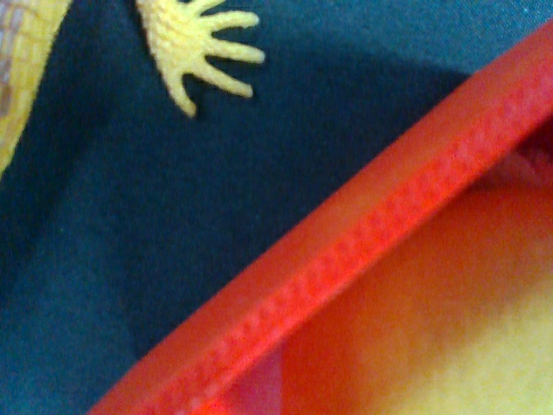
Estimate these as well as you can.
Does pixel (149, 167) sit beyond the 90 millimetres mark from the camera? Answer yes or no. Yes
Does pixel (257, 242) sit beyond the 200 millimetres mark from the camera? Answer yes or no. No
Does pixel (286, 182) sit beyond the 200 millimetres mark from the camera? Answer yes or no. No
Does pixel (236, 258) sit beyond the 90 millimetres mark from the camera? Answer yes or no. Yes
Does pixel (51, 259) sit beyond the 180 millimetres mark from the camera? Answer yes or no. No
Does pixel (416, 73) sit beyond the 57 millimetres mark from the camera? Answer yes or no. Yes
